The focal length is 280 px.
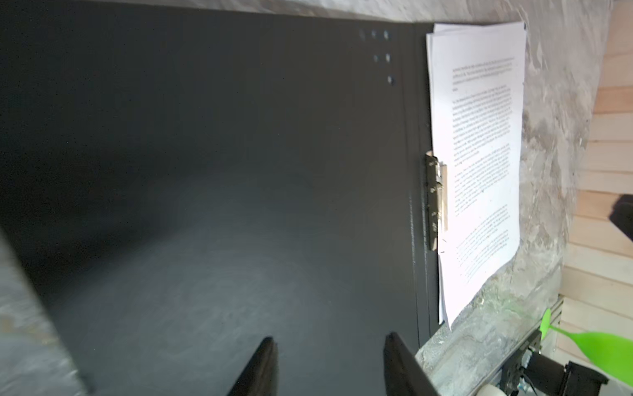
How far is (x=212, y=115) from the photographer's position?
0.465 feet

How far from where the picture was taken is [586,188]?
69.5cm

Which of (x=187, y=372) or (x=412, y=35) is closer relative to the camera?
(x=187, y=372)

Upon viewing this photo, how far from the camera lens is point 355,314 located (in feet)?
0.758

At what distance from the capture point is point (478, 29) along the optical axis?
0.272 m

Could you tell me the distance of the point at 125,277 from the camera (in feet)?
0.438

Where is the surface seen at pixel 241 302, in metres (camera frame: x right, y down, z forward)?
(-0.045, 0.058, 0.171)

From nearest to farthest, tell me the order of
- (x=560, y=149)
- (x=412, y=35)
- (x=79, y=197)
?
1. (x=79, y=197)
2. (x=412, y=35)
3. (x=560, y=149)

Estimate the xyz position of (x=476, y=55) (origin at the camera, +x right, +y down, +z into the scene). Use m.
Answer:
(0.166, -0.138, 0.276)

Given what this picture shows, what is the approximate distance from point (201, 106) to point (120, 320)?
0.102m

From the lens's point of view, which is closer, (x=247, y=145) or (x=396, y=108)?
(x=247, y=145)

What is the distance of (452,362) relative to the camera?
370mm

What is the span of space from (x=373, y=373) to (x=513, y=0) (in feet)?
1.370

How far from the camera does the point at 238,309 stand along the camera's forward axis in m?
0.171

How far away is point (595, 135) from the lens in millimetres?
672

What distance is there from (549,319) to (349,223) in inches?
30.73

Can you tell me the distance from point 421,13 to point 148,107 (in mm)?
217

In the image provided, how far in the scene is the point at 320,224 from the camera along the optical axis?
0.639 ft

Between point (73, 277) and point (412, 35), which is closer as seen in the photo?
point (73, 277)

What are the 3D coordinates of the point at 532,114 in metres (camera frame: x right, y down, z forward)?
(0.333, -0.120, 0.407)

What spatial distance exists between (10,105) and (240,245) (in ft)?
0.344

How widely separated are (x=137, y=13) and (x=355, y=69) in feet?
0.411

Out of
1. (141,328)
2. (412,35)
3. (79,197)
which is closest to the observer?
(79,197)
